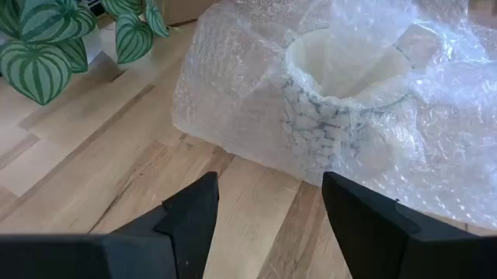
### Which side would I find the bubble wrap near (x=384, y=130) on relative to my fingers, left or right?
right

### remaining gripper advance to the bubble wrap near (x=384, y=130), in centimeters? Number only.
4.5

